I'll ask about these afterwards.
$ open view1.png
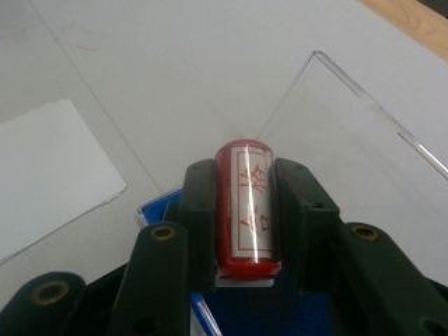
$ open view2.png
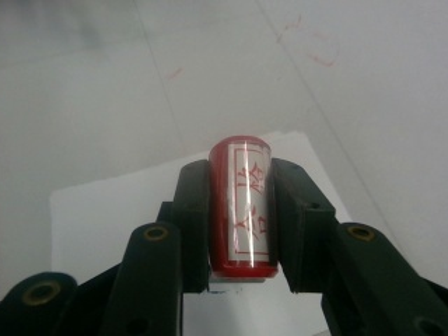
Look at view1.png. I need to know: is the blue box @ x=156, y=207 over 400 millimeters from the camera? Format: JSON {"estimate": false}
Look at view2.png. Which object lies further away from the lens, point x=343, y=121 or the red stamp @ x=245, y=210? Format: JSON {"estimate": "point x=343, y=121"}
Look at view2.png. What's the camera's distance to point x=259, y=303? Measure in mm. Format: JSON {"estimate_mm": 145}
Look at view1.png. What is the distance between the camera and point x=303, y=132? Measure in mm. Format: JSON {"estimate_mm": 247}
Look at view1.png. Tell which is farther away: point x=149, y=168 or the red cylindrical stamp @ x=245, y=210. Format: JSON {"estimate": "point x=149, y=168"}
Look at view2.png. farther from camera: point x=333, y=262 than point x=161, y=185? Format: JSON {"estimate": false}
